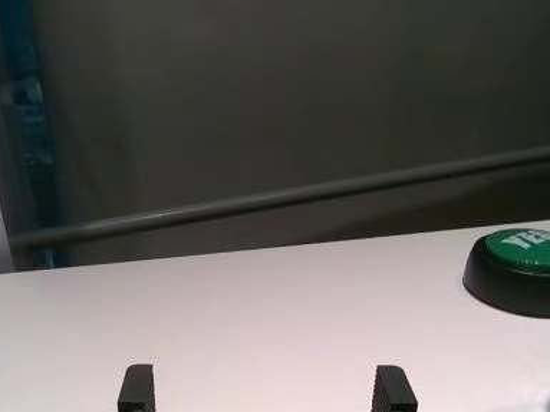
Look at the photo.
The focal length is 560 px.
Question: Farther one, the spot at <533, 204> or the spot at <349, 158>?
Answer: the spot at <533, 204>

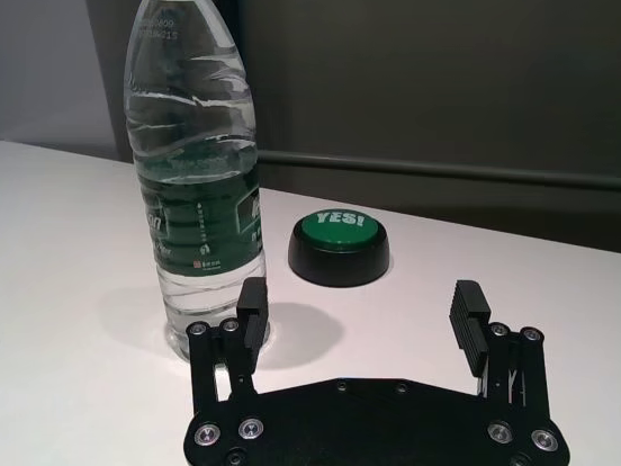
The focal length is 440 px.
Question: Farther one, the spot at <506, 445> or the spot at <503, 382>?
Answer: the spot at <503, 382>

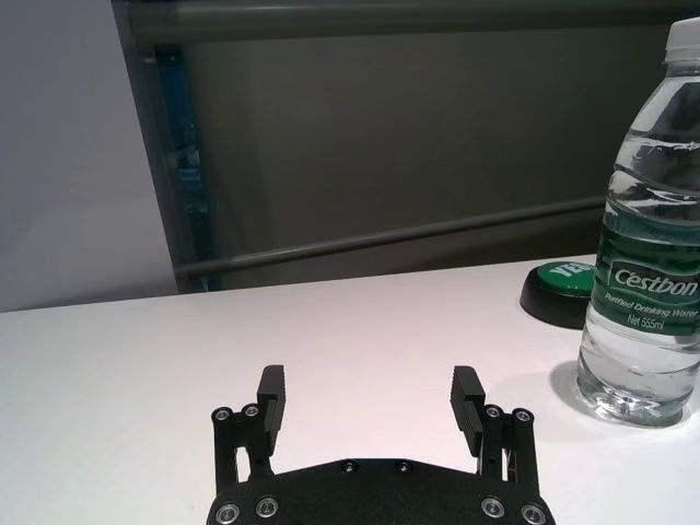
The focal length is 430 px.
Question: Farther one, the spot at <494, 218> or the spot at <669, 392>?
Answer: the spot at <494, 218>

